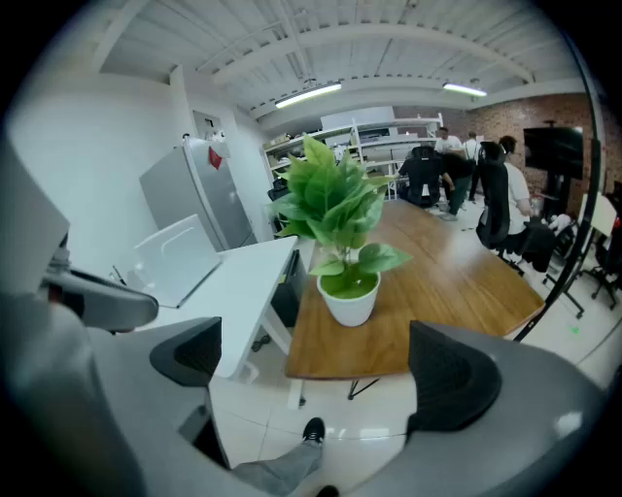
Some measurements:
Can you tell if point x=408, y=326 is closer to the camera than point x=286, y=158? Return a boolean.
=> true
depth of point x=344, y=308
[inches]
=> 8.7 inches
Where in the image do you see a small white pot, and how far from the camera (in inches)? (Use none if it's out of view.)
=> x=349, y=302, 8.2 inches
